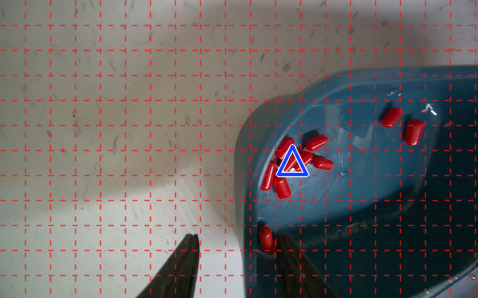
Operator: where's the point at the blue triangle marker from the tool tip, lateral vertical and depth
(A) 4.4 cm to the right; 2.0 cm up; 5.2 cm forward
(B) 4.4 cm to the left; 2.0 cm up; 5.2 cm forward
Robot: (A) 4.4 cm to the right; 2.0 cm up; 5.2 cm forward
